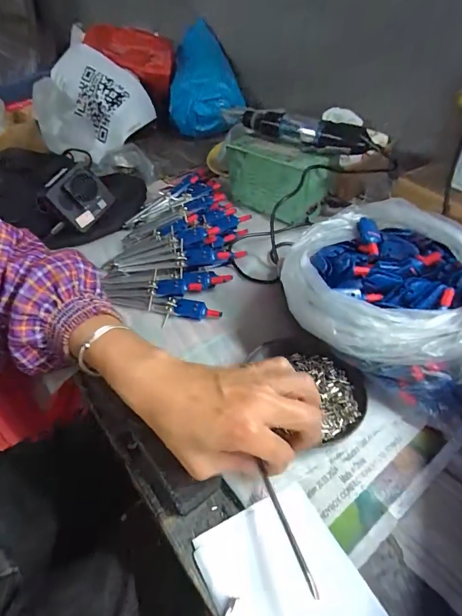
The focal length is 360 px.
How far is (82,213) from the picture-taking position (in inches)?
20.60

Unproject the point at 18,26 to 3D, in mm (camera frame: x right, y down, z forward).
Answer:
(-637, -842, 1088)

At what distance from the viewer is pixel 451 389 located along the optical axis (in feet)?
1.046

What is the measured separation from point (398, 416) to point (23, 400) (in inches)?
27.88

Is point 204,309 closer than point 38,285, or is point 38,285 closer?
point 38,285

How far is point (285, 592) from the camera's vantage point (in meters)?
0.254

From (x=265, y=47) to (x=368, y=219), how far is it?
46.8cm

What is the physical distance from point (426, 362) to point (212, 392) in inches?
7.51

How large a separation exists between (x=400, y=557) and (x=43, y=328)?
12.72 inches

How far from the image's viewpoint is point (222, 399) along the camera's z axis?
253 millimetres

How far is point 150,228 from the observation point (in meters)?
0.532

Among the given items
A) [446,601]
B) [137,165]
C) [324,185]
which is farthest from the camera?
[137,165]

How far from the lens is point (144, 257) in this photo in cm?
48.6

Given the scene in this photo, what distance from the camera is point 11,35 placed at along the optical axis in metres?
1.125

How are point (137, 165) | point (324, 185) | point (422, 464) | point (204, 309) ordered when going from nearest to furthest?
point (422, 464), point (204, 309), point (324, 185), point (137, 165)

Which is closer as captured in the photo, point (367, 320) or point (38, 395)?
point (367, 320)

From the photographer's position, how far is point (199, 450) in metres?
0.252

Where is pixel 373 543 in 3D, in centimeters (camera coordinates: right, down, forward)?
(10.5, 17.5, 27.0)

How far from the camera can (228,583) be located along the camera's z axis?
25.6 centimetres

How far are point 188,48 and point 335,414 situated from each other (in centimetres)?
79.3

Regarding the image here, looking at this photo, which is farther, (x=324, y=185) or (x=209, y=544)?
(x=324, y=185)

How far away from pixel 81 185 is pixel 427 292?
454 millimetres

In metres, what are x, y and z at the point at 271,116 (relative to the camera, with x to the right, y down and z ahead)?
(0.065, -0.302, 0.575)
